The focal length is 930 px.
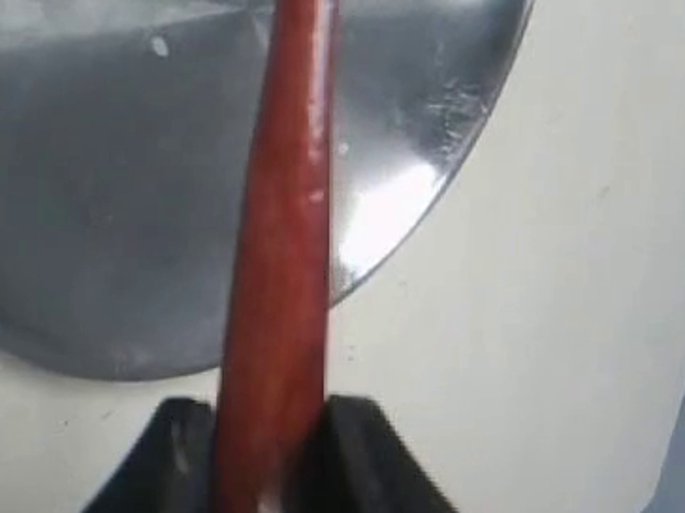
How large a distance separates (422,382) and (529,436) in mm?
158

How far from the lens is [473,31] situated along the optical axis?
28.6 centimetres

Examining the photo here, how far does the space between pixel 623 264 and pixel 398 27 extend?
0.294m

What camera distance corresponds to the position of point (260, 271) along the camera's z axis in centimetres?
10.8

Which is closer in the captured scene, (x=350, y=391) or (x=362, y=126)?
(x=362, y=126)

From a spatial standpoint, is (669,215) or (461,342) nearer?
(461,342)

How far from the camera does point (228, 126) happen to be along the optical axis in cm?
24.4

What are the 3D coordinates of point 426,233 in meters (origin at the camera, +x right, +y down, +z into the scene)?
(0.031, -0.009, 0.353)

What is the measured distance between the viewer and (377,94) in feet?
0.919

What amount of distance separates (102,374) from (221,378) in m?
0.136

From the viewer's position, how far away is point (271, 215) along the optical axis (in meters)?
0.108

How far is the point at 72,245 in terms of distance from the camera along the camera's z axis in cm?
22.2

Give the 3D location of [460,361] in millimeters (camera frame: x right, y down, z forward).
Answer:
(53, 48, 428)

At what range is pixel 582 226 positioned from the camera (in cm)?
45.8

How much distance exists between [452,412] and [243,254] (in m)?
0.352

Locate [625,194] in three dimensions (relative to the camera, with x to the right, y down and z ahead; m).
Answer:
(0.142, -0.032, 0.478)

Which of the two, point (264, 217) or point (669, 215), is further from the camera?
point (669, 215)

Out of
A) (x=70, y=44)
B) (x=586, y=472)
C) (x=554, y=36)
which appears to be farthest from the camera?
(x=586, y=472)

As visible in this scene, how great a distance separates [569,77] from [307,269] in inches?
11.54

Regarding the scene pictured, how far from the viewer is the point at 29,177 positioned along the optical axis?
0.671 ft

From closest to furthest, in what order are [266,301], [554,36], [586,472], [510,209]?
[266,301], [554,36], [510,209], [586,472]

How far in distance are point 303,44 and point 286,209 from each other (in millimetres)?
20

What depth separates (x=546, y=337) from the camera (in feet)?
1.612
